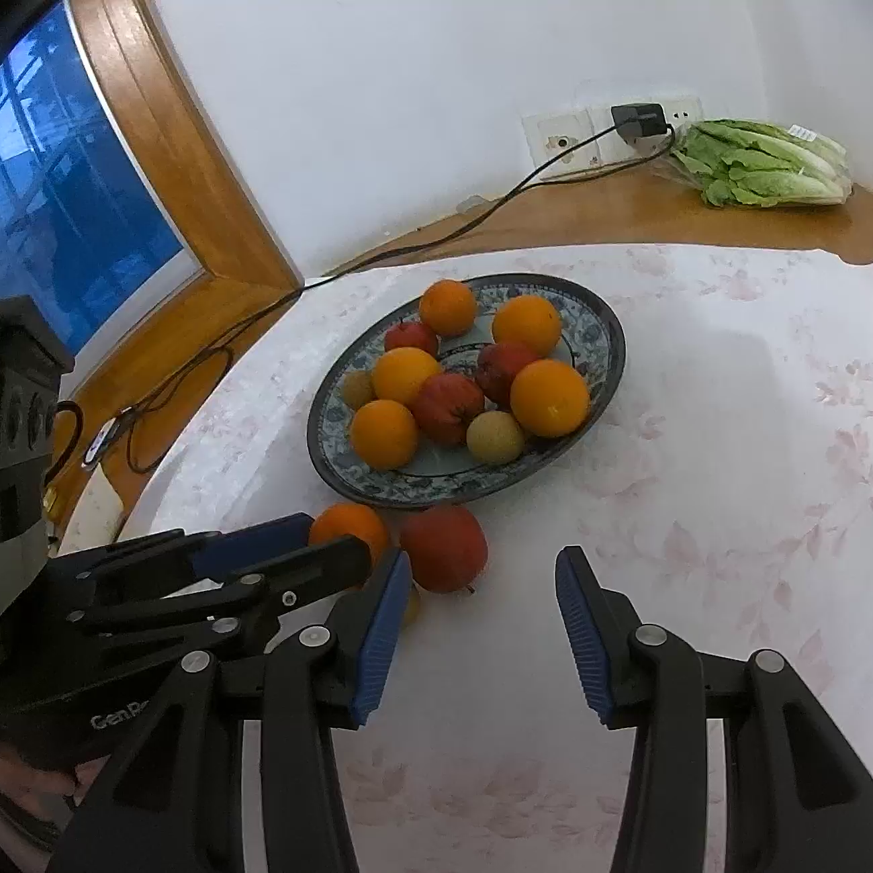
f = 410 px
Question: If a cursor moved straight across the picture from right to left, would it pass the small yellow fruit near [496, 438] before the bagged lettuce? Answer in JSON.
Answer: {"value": "no"}

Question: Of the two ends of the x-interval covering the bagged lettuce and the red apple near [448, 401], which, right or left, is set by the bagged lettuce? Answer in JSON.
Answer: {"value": "right"}

